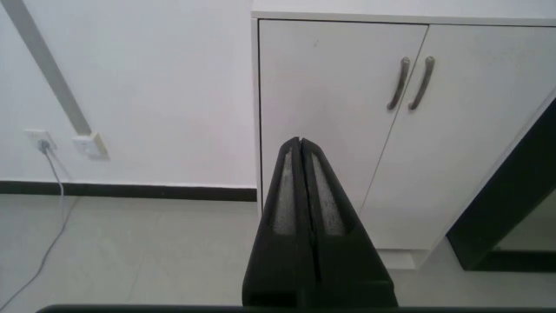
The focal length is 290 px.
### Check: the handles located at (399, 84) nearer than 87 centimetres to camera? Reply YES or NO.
YES

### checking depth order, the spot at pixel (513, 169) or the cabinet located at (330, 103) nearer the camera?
The closer one is the cabinet located at (330, 103).

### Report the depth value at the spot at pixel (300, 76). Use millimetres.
I'd say 423 millimetres.

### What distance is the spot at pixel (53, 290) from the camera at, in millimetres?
Depth: 820 millimetres.

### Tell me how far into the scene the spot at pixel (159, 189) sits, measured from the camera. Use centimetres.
Roughly 100.2 centimetres.

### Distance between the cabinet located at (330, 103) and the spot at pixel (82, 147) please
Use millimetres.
My estimate is 785 millimetres.

